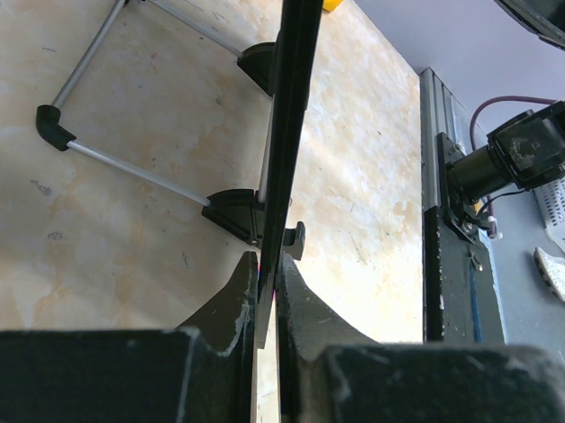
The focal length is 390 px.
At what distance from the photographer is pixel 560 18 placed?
243 mm

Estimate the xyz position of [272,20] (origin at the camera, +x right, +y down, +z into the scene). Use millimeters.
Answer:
(-11, -206, 416)

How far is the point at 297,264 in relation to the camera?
286mm

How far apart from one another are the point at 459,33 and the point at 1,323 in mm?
796

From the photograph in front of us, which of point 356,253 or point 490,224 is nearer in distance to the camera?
point 356,253

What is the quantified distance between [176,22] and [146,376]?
32.9cm

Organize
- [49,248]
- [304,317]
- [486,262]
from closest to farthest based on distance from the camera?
[304,317] → [49,248] → [486,262]

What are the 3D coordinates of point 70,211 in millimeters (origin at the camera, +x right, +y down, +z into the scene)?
(-106, 0, 189)

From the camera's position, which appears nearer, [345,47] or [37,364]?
[37,364]

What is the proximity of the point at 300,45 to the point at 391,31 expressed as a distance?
76.0 centimetres

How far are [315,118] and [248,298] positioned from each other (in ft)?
1.046

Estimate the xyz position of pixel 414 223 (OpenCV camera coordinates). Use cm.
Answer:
(14.8, 1.4, 44.2)

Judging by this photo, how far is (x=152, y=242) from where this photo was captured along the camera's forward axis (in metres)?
0.213

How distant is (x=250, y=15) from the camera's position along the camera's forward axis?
39.0 cm

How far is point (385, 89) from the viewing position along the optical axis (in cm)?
57.0

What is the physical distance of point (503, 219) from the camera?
0.655 m

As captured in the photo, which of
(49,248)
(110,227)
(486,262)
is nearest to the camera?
(49,248)

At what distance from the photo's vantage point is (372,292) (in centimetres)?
33.1

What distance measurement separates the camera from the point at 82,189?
0.198 meters

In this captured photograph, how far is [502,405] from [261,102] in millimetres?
328

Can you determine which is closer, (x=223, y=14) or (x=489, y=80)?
(x=223, y=14)

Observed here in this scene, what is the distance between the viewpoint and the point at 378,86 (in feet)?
1.802

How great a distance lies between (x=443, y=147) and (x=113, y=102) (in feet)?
1.593
